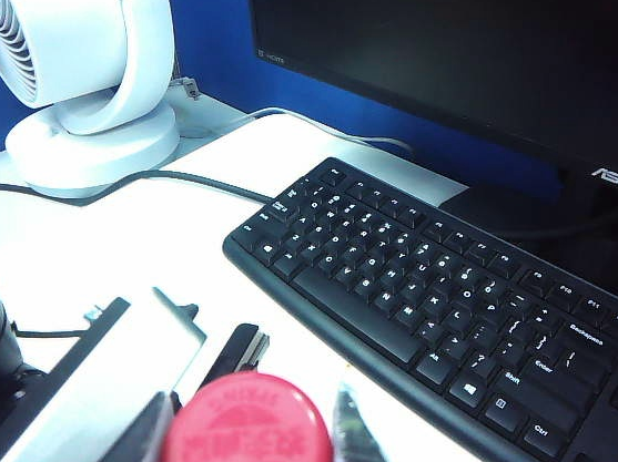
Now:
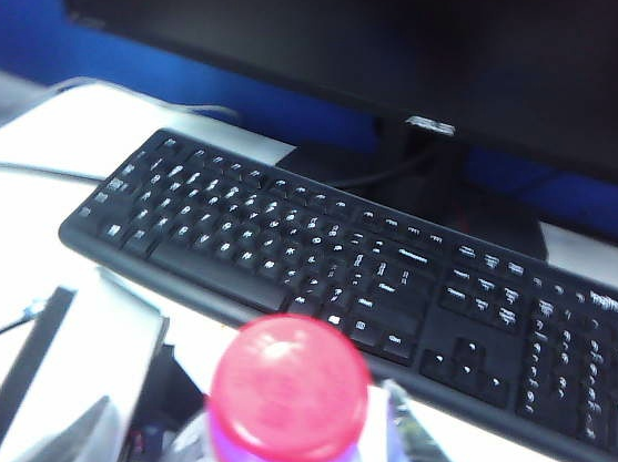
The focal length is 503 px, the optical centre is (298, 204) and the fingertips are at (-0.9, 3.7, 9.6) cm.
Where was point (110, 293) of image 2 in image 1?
[162, 311]
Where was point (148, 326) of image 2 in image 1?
[189, 345]
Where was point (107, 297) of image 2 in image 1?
[157, 315]
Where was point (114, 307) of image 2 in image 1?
[162, 324]
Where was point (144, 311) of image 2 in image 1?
[189, 333]
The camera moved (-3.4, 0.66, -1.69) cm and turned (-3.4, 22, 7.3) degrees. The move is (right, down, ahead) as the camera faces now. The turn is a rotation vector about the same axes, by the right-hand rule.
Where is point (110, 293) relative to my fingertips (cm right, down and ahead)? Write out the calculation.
In image 1: (162, 311)
Lens distortion: small
With the camera's turn undone = (162, 311) rotated by (3.4, -22, -7.3) degrees = (-61, 331)
Parallax in x = -61 - 110 = -171 px
Pixels from centre = -61 - 298 = -359 px
Depth = (focal length * move right - pixels from centre * move ahead) / parallax = (503 * (-3.4) - (-359) * (-1.69)) / (-171) = (-1710.2 - 606.71) / (-171) = -2316.91 / (-171) = 13.5 cm
Right of the camera = (x - centre x) * depth / focal length = (110 - 298) * 13.5 / 503 = -5.0 cm
Down from the camera = (y - centre y) * depth / focal length = (293 - 204) * 13.5 / 503 = 2.4 cm
Offset = (right, down, depth) - fingertips = (-5.0, 2.4, 13.5) - (-0.9, 3.7, 9.6) = (-4.1, -1.3, 3.9) cm
Would closing now pinch that exact spot? no
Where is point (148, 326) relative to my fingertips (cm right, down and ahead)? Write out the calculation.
In image 1: (189, 345)
Lens distortion: small
With the camera's turn undone = (189, 345) rotated by (3.4, -22, -7.3) degrees = (-18, 362)
Parallax in x = -18 - 148 = -166 px
Pixels from centre = -18 - 298 = -316 px
Depth = (focal length * move right - pixels from centre * move ahead) / parallax = (503 * (-3.4) - (-316) * (-1.69)) / (-166) = (-1710.2 - 534.04) / (-166) = -2244.24 / (-166) = 13.5 cm
Right of the camera = (x - centre x) * depth / focal length = (148 - 298) * 13.5 / 503 = -4.0 cm
Down from the camera = (y - centre y) * depth / focal length = (326 - 204) * 13.5 / 503 = 3.3 cm
Offset = (right, down, depth) - fingertips = (-4.0, 3.3, 13.5) - (-0.9, 3.7, 9.6) = (-3.1, -0.4, 3.9) cm
Would closing now pinch that exact spot? no
